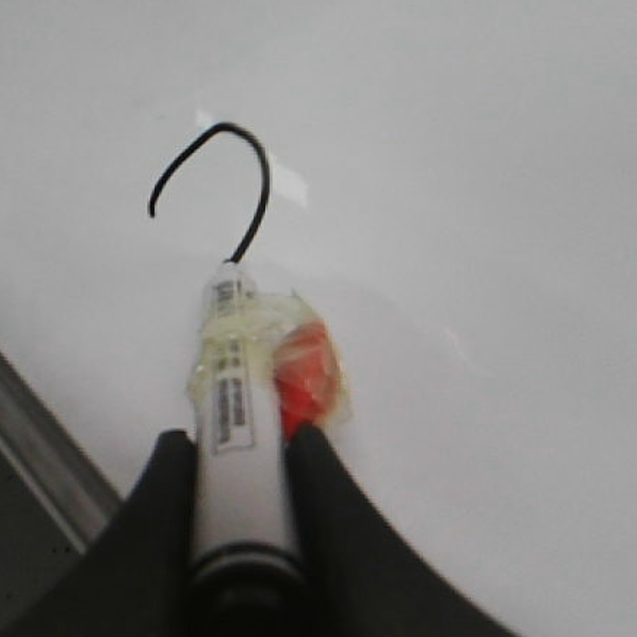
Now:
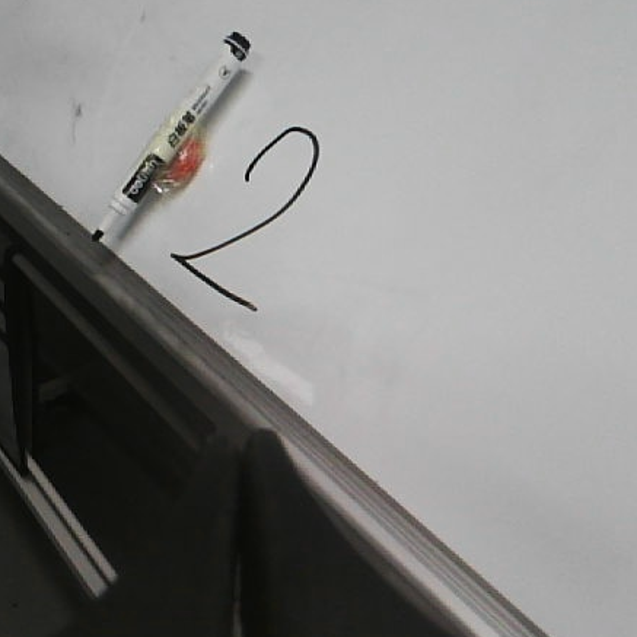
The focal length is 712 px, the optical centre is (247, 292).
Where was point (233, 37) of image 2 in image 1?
out of view
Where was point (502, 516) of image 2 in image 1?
out of view
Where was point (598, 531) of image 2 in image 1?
out of view
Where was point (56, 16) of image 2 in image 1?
out of view
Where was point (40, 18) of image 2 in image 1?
out of view
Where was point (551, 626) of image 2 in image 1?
out of view
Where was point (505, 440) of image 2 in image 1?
out of view
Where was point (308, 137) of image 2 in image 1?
[245, 147]
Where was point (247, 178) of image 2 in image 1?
[149, 209]
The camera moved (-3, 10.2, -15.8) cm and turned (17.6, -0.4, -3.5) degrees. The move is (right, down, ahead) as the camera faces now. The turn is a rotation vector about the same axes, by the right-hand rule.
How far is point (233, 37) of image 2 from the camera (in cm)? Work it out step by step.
Match in image 1: out of view, so can't triangulate
Depth ≈ 38.7 cm
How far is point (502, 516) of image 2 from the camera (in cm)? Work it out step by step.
Match in image 1: out of view, so can't triangulate
Depth ≈ 26.3 cm
